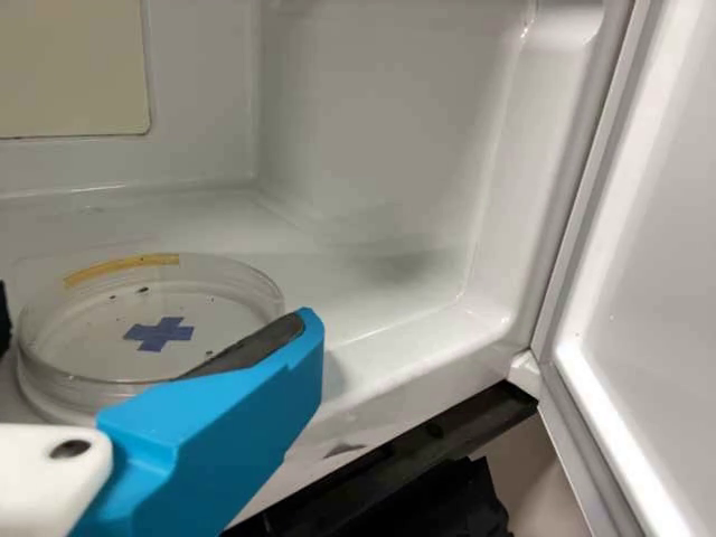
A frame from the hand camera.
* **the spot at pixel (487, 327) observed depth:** 23 centimeters.
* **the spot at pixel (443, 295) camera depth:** 25 centimeters.
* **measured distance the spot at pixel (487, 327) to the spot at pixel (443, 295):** 3 centimeters.
